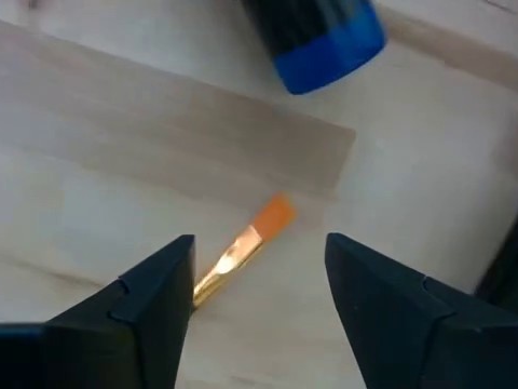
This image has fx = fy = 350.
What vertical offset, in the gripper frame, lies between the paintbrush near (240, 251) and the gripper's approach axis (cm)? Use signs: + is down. 2.1
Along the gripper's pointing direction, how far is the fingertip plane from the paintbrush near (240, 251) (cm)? 3.6
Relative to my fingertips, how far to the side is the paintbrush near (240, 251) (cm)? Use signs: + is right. -0.9
